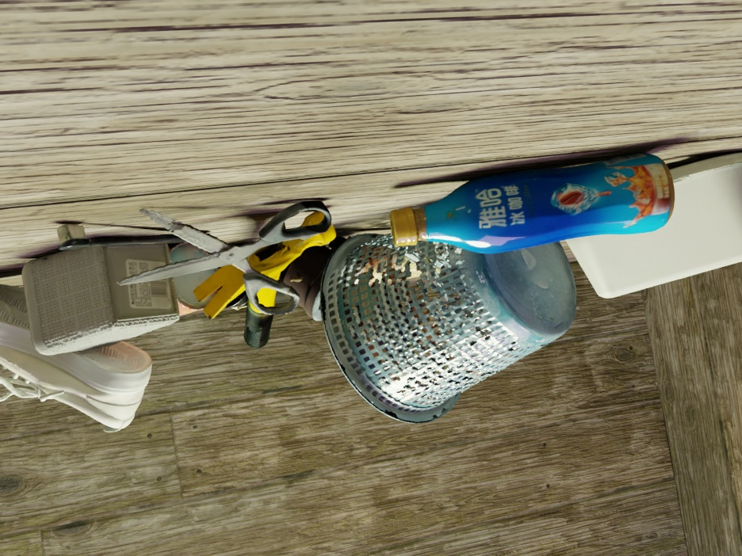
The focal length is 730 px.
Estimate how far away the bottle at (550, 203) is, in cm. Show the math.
Edges: (390, 228), (674, 188)
Actual size: about 23.1 cm
Size in pixels = sqrt((674 - 390)^2 + (228 - 188)^2) = 287 px
Depth = focal length * actual size / size in pixels = 730 * 23.1 / 287 = 58.8 cm
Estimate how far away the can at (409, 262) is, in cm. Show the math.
Edges: (363, 264), (453, 265)
Actual size: about 11.7 cm
Size in pixels = sqrt((453 - 363)^2 + (265 - 264)^2) = 90 px
Depth = focal length * actual size / size in pixels = 730 * 11.7 / 90 = 94.9 cm
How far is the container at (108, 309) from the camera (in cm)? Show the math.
Edges: (27, 307), (173, 282)
Actual size: about 13.4 cm
Size in pixels = sqrt((173 - 27)^2 + (307 - 282)^2) = 148 px
Depth = focal length * actual size / size in pixels = 730 * 13.4 / 148 = 66.1 cm
